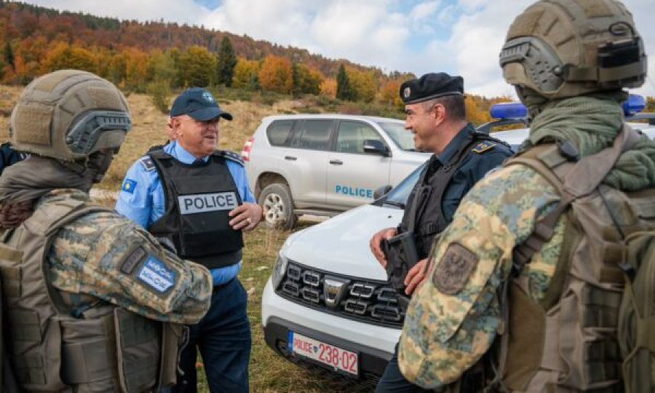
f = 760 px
Out of point (33, 289) and the blue police shirt near (153, 199), which one is the farther away?
=> blue police shirt near (153, 199)
which one is more distant the blue baseball cap near (198, 105) or point (585, 219)
=> blue baseball cap near (198, 105)
distance camera point (205, 183)
Use feet. Just the number.
=> 11.1
Where along the depth axis is point (312, 268), counting from the camera? Use feet. Just the number.
=> 12.5
What is the Euclidean distance between the blue baseball cap near (198, 105) and the blue police shirt near (153, 199)? Use feet. Just the number.
=> 1.6
